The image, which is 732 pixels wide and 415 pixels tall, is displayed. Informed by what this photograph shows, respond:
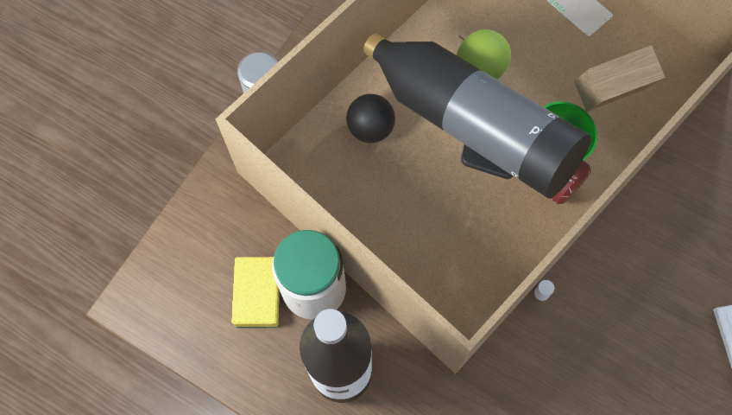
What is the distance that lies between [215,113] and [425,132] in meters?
0.909

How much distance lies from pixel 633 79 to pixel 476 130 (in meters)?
0.206

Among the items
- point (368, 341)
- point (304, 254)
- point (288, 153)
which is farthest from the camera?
point (288, 153)

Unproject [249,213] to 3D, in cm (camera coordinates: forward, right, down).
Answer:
(112.7, -15.7, 0.8)

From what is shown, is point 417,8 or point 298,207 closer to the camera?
point 298,207

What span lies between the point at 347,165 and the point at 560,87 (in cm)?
32.5

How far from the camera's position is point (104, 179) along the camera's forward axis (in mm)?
1898

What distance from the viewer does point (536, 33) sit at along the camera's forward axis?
47.72 inches

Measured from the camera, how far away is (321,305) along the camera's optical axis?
100.8 centimetres

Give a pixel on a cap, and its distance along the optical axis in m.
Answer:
(544, 290), 1.057 m

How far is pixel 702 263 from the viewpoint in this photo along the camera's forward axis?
109.8cm

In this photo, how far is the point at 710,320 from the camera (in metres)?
1.073

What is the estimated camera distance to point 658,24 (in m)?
1.215

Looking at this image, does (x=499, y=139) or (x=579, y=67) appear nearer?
(x=499, y=139)

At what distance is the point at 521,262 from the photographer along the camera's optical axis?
1098 millimetres

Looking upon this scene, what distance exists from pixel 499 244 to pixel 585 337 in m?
0.162

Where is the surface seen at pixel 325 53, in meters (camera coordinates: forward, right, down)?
(1.080, -0.052, -0.200)

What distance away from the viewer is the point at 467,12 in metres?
1.225

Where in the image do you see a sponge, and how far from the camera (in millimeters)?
(255, 293), 1059 millimeters
